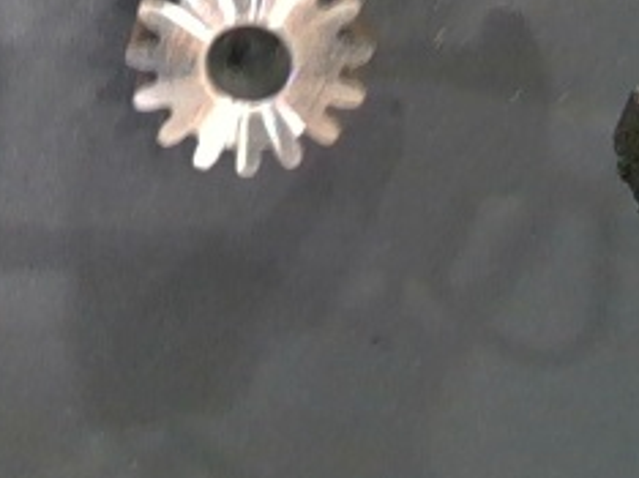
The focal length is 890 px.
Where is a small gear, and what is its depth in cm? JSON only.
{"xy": [249, 47], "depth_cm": 15.9}
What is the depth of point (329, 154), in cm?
18.5
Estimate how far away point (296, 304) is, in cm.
20.1
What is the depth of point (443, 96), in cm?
17.9
